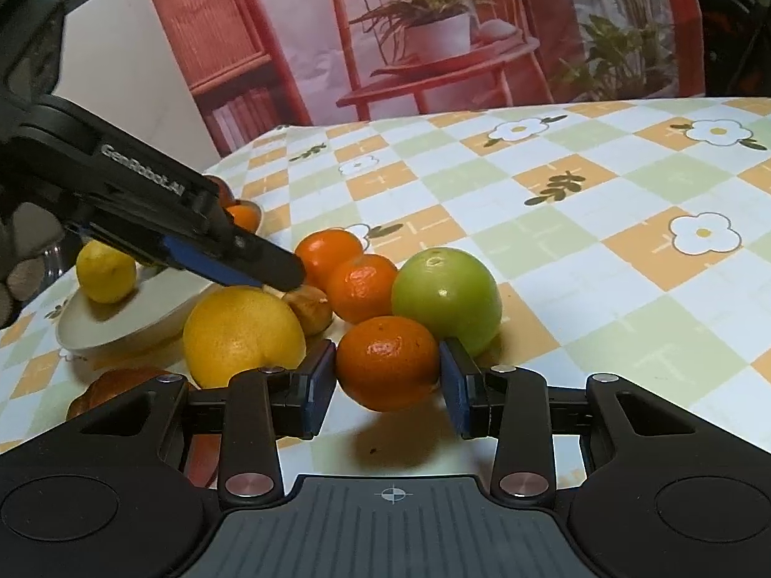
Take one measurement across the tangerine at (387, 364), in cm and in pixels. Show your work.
Real size ≈ 3.0 cm
Edge pixels: (384, 316), (390, 412)
Size in pixels = √((390 − 384)² + (412 − 316)²) = 96 px
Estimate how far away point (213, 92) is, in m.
0.883
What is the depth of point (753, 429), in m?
0.110
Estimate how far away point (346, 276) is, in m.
0.225
